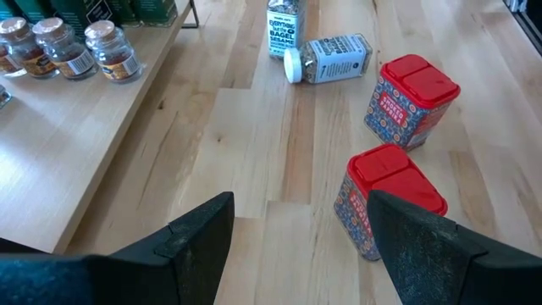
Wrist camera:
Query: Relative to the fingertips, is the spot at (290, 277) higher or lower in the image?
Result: Lower
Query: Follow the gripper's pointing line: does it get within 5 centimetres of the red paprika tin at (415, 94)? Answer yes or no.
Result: No
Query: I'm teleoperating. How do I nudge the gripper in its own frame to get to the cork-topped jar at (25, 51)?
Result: Left by 28.7 centimetres, up by 6.1 centimetres, forward by 22.7 centimetres
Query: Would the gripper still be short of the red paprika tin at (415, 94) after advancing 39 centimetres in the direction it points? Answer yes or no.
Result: No
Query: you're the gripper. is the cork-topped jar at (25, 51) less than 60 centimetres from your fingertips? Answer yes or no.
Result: Yes
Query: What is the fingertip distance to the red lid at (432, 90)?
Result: 20.8 centimetres
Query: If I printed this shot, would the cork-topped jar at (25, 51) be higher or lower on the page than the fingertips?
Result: Higher
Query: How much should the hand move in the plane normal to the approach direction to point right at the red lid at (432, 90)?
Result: Right by 13.4 centimetres, up by 2.6 centimetres
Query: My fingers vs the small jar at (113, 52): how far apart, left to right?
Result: Left by 18.2 centimetres
